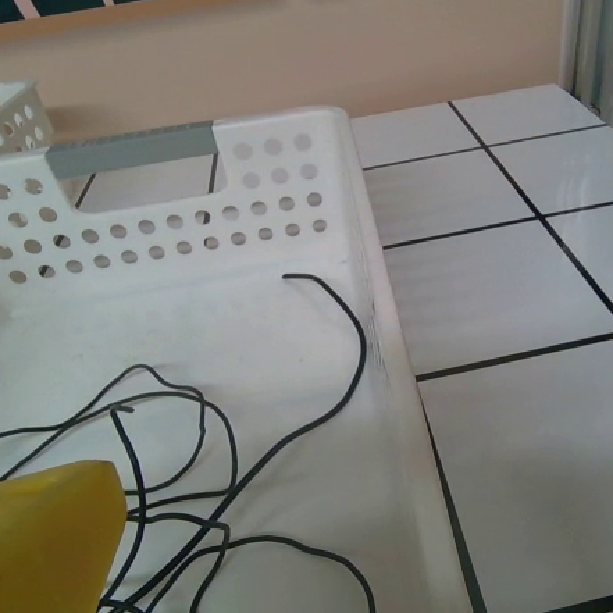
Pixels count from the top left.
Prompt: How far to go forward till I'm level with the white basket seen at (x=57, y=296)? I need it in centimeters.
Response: 18.8 cm

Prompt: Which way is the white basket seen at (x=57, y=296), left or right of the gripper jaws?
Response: left

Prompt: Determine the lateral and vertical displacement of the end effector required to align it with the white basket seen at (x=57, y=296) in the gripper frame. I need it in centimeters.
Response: left 17.5 cm; down 6.2 cm

